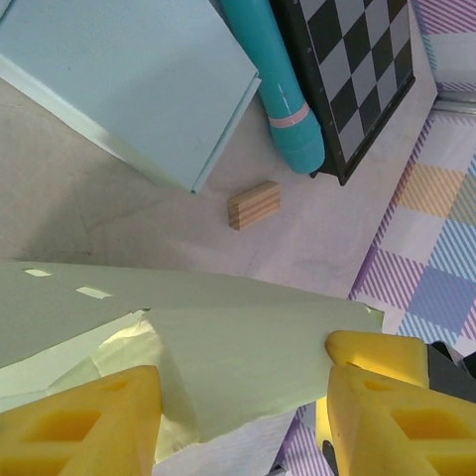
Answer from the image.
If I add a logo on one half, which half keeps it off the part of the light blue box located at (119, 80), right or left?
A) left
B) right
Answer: B)
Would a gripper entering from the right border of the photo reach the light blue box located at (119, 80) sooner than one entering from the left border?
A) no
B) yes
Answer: A)
